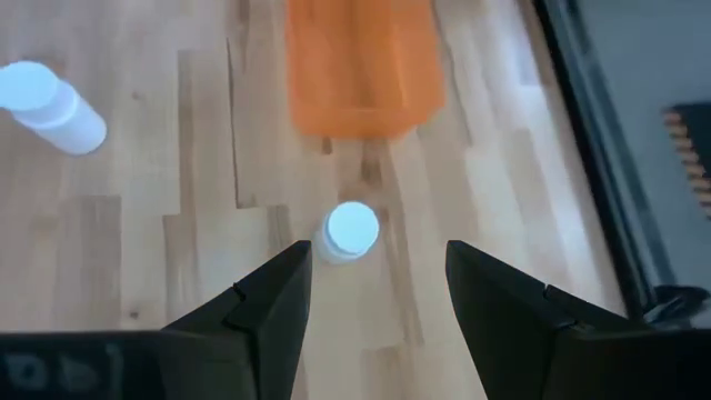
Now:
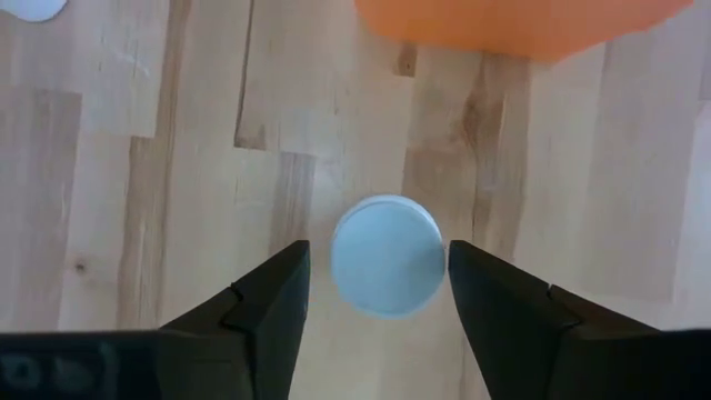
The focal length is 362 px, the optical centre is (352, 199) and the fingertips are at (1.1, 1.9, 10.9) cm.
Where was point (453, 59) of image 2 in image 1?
[349, 142]
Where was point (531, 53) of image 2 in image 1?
[386, 135]
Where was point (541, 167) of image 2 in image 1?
[406, 188]
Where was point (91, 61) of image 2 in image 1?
[125, 172]
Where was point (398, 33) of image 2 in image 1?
[317, 132]
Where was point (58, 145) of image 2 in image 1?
[105, 231]
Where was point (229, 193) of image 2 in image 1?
[238, 239]
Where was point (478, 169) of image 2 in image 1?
[376, 194]
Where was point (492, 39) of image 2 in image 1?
[367, 130]
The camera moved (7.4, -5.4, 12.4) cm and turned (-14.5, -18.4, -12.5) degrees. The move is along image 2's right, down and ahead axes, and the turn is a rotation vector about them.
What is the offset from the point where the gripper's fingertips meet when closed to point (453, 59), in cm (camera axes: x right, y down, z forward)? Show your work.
In image 1: (349, 142)
Lens distortion: small
Corrected for the turn = (349, 142) rotated by (14.5, 18.4, 12.5) degrees = (499, 50)
Disparity in x = 499 - 453 = 46 px
Pixels from centre = 499 - 352 = 147 px
Depth = (focal length · move right - pixels from centre · move ahead) / disparity = (362 · 7.4 - 147 · 12.4) / 46 = (2678.8 - 1822.8) / 46 = 856 / 46 = 18.6 cm
Right of the camera = (x - centre x) · depth / focal length = (453 - 352) · 18.6 / 362 = 5.2 cm
Down from the camera = (y - centre y) · depth / focal length = (59 - 199) · 18.6 / 362 = -7.2 cm
From the fingertips = (right, down, depth) - fingertips = (5.2, -7.2, 18.6) - (1.1, 1.9, 10.9) = (4.1, -9.1, 7.7) cm
Between the fingers? no
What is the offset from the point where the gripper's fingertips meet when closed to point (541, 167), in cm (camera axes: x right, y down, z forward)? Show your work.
In image 1: (406, 188)
Lens distortion: small
Corrected for the turn = (406, 188) rotated by (14.5, 18.4, 12.5) degrees = (552, 115)
Disparity in y = 115 - 167 = -52 px
Pixels from centre = 115 - 199 = -84 px
Depth = (focal length · move down - pixels from centre · move ahead) / disparity = (362 · (-5.4) - (-84) · 12.4) / (-52) = (-1954.8 - (-1041.6)) / (-52) = -913.2 / (-52) = 17.6 cm
Right of the camera = (x - centre x) · depth / focal length = (541 - 352) · 17.6 / 362 = 9.2 cm
Down from the camera = (y - centre y) · depth / focal length = (167 - 199) · 17.6 / 362 = -1.6 cm
From the fingertips = (right, down, depth) - fingertips = (9.2, -1.6, 17.6) - (1.1, 1.9, 10.9) = (8.1, -3.5, 6.7) cm
Between the fingers? no
